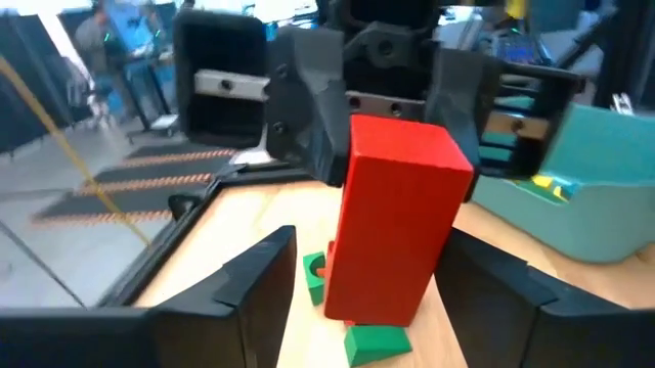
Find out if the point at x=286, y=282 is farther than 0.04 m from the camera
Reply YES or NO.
YES

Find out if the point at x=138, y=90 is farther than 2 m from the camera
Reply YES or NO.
YES

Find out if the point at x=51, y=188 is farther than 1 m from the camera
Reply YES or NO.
YES

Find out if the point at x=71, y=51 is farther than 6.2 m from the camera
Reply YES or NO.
NO

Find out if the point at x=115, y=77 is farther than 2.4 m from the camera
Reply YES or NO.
YES

